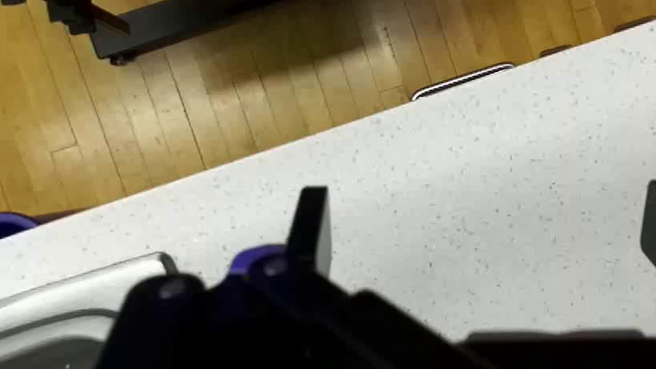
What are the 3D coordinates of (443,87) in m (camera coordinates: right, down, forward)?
(0.258, -0.216, 1.276)

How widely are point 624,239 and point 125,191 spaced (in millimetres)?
1111

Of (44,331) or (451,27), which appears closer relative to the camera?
(44,331)

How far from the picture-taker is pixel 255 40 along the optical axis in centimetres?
127.8

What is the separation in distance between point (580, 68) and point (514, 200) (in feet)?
0.36

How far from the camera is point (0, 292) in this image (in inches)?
16.79

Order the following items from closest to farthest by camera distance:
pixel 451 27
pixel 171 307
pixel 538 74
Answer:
pixel 171 307, pixel 538 74, pixel 451 27

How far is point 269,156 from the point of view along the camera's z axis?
1.371 ft

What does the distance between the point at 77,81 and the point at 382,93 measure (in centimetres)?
65.3

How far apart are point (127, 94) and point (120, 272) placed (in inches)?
37.42

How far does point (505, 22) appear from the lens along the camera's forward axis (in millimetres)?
1274

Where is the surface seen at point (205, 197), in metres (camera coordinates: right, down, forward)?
(-0.085, 0.009, 0.420)

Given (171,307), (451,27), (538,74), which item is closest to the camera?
(171,307)

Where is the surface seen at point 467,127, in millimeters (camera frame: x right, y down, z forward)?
(101, -41, 416)

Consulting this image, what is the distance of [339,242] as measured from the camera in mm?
423

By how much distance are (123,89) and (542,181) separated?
42.31 inches

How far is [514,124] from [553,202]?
0.212ft

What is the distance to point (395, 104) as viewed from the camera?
129.3 centimetres

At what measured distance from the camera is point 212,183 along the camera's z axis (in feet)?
1.38

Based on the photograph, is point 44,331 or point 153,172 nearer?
point 44,331

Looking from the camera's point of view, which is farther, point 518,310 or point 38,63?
point 38,63

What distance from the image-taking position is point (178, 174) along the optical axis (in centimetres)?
131.2

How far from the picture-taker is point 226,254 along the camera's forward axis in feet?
1.39
